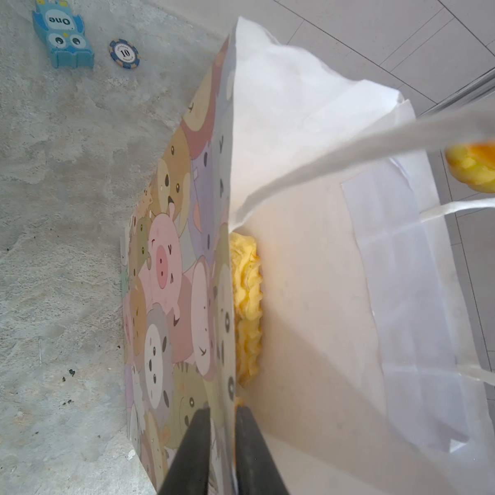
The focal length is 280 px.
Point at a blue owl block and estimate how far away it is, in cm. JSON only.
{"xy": [59, 28], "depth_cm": 32.7}
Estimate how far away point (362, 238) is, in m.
0.207
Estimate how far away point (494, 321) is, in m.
0.642
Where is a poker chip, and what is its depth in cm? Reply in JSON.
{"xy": [125, 55], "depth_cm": 37.1}
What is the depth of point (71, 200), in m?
0.305
